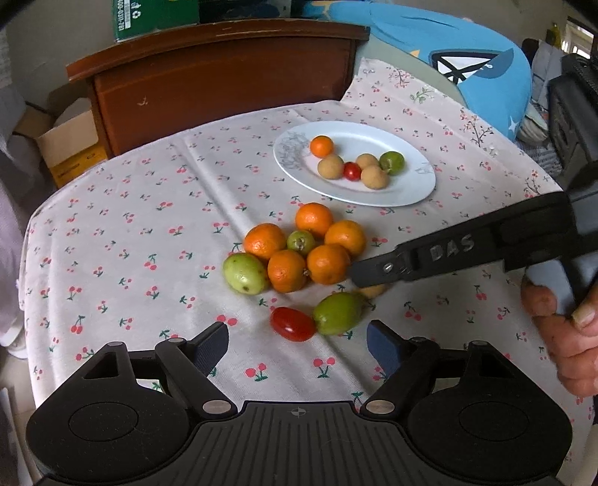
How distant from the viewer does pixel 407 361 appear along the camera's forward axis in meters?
0.084

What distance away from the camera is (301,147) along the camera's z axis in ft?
1.115

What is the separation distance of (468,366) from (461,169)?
0.389 meters

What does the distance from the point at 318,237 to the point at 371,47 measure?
0.426 meters

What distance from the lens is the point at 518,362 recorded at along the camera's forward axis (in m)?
0.168

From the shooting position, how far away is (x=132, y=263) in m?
0.219

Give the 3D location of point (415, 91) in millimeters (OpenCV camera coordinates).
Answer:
(189, -273, 368)

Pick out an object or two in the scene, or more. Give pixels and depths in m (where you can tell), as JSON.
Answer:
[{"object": "white plate", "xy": [411, 194], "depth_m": 0.287}, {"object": "cardboard box", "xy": [67, 142]}, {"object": "red tomato", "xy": [292, 323], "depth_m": 0.180}, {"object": "blue cushion", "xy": [467, 64], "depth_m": 0.273}, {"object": "green fruit", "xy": [336, 312], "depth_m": 0.182}, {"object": "brown wooden cabinet", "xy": [224, 75], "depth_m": 0.342}]

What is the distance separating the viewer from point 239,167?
1.036 feet

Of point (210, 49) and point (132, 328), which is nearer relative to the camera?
point (132, 328)

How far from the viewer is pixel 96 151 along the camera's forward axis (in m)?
0.401

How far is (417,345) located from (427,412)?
0.046m

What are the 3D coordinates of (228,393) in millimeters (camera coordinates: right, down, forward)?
(-45, 86, 158)

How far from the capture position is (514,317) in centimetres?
19.7

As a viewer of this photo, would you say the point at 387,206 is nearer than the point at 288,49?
Yes

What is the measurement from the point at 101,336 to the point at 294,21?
1.526 ft

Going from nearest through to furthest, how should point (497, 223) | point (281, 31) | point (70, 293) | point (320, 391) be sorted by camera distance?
point (497, 223), point (320, 391), point (70, 293), point (281, 31)

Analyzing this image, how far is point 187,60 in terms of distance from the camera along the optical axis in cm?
29.2
